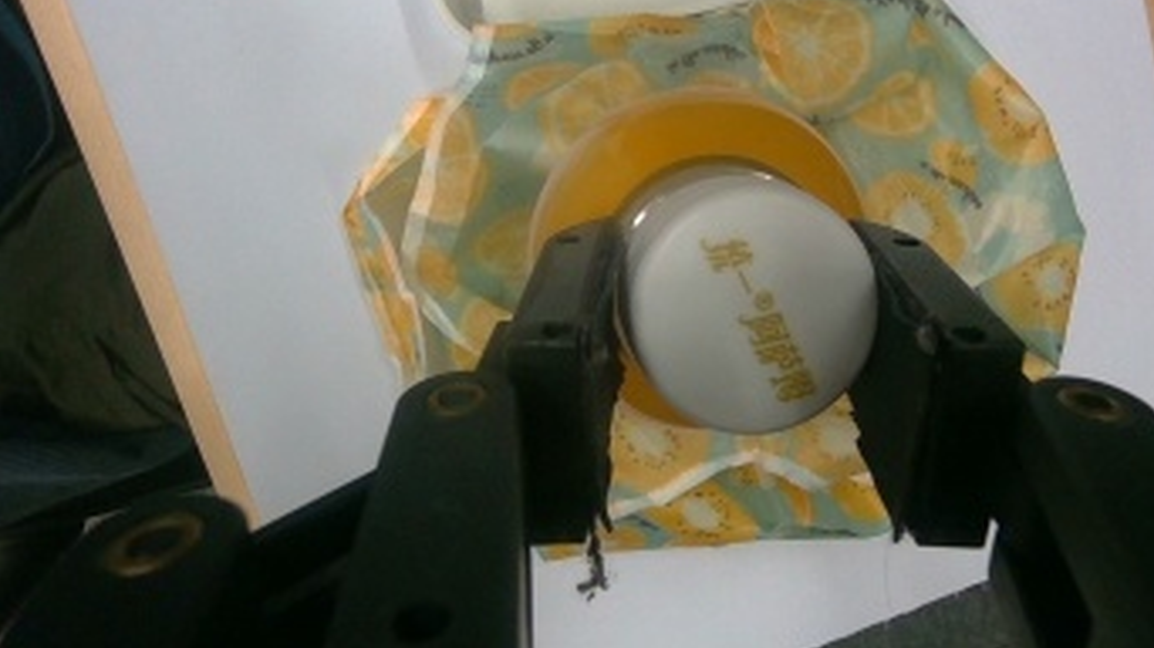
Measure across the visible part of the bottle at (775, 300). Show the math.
Real size ≈ 3.1 cm
Edges: (625, 300), (875, 300)
Size in pixels = 875 - 625 = 250 px
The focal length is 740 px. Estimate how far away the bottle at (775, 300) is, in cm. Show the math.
Depth = focal length * real size / size in pixels = 740 * 3.1 / 250 = 9.2 cm
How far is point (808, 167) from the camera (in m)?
0.139
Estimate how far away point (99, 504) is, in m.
0.449
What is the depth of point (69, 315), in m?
0.379
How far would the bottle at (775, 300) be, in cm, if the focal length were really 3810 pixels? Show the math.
Depth = focal length * real size / size in pixels = 3810 * 3.1 / 250 = 47.2 cm
